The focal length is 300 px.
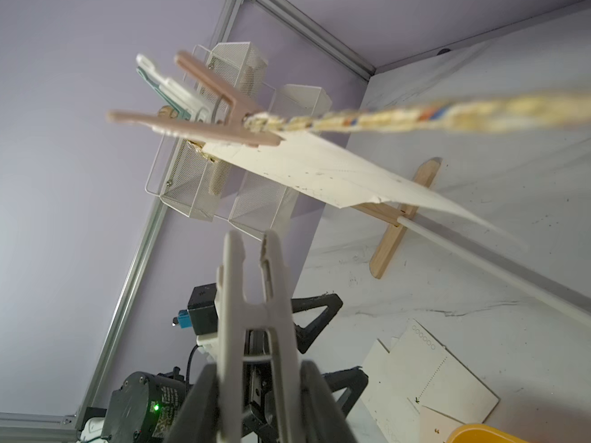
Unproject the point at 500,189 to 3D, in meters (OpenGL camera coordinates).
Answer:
(0.293, 0.045, -0.481)

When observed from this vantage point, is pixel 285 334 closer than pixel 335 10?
Yes

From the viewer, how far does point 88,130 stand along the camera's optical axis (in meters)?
0.559

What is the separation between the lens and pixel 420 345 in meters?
0.507

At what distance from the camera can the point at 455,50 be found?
2.010 ft

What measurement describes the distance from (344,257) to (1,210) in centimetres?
70.9

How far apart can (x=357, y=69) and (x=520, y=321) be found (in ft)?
2.129

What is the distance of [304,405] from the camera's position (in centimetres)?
8.1

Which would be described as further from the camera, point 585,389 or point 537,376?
point 537,376

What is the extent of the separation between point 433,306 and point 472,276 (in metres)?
0.071

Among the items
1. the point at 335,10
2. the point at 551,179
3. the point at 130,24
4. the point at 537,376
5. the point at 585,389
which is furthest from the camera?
the point at 335,10

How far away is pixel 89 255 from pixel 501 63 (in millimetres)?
843

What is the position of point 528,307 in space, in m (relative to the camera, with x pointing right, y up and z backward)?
(0.281, -0.097, -0.418)

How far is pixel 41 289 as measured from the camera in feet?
1.881

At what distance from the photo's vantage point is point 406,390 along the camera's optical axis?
503 millimetres

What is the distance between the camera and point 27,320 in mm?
572

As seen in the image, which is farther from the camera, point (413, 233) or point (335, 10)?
point (335, 10)

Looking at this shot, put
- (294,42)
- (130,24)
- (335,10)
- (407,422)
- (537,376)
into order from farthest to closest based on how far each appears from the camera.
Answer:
(294,42) > (335,10) > (130,24) > (407,422) > (537,376)

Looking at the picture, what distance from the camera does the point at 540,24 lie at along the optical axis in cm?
50.0

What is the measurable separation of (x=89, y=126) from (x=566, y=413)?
81.5cm

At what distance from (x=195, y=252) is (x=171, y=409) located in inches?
18.93

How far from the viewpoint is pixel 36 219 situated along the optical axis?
545 mm

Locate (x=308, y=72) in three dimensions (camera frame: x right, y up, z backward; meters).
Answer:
(0.028, 0.357, -0.768)
